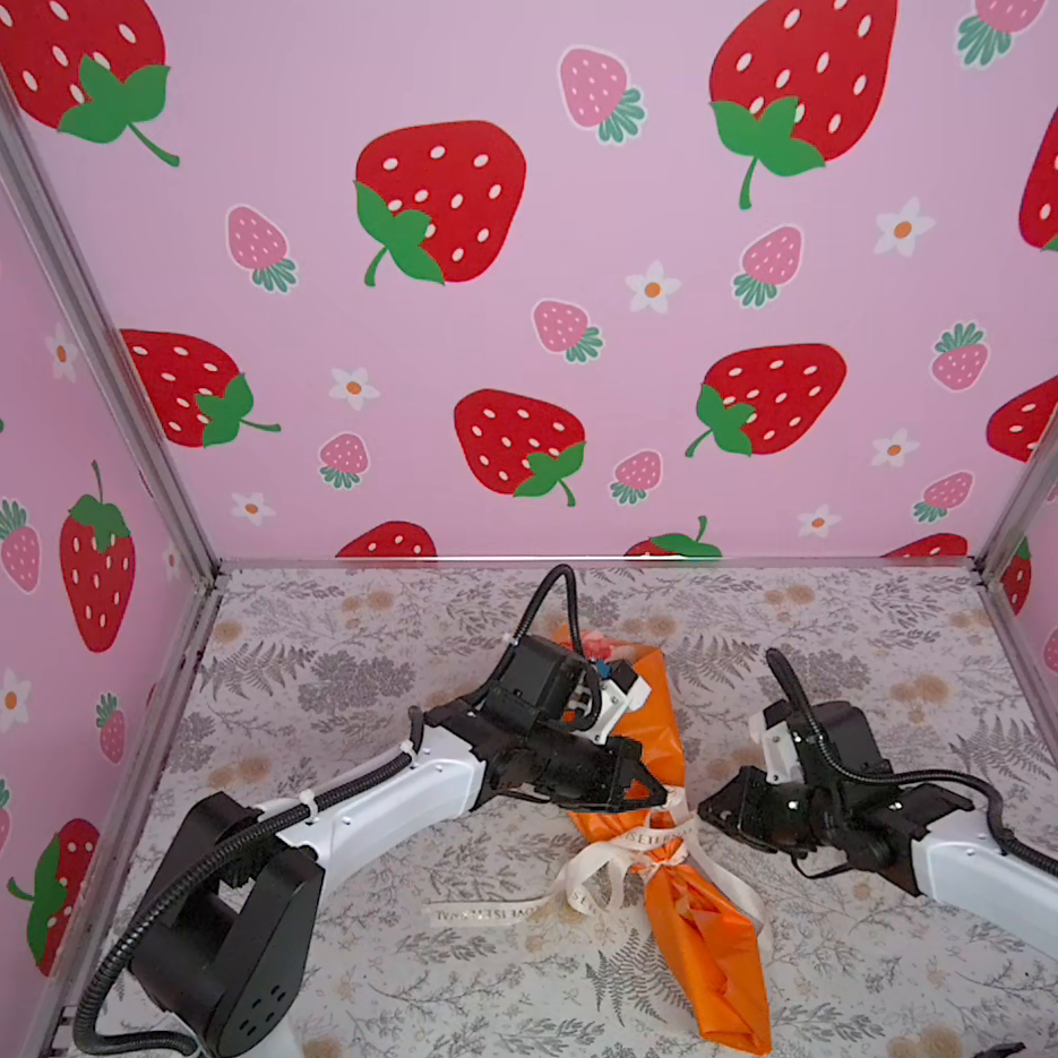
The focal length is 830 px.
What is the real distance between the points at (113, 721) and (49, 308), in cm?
48.3
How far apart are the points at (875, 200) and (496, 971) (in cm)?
91.4
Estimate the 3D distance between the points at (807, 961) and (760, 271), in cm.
76.3
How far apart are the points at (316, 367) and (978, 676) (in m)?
0.96
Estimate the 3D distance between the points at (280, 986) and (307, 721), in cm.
60.6
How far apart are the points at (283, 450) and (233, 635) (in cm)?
26.6
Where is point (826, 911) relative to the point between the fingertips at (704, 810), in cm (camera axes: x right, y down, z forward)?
13.9, 11.6, 2.8
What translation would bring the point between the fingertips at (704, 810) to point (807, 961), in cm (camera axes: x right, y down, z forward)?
10.7, 15.6, -0.9
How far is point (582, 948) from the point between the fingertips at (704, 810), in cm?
19.5
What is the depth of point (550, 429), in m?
1.11
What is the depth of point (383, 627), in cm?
116.3
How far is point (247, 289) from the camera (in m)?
0.95
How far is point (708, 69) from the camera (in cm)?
79.8
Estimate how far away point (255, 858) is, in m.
0.51
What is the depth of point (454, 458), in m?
1.14
